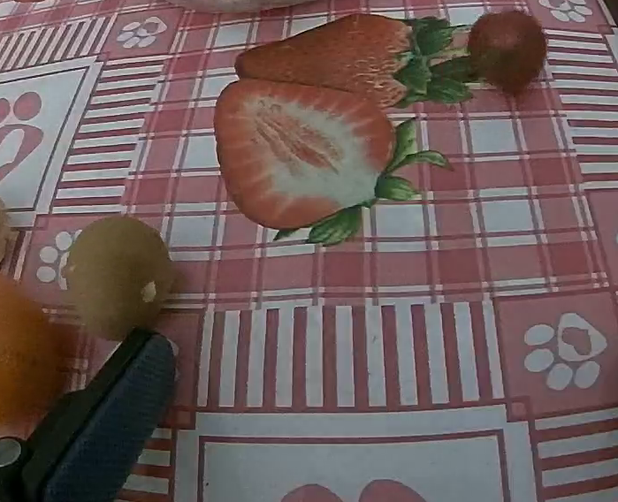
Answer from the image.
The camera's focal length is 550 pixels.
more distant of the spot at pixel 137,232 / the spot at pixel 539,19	the spot at pixel 539,19
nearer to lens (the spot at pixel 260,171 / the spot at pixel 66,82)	the spot at pixel 260,171
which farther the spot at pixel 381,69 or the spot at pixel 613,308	the spot at pixel 381,69
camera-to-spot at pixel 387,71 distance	15.5 cm
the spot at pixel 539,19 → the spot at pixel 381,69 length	6.0 cm
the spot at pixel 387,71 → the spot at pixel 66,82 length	11.5 cm
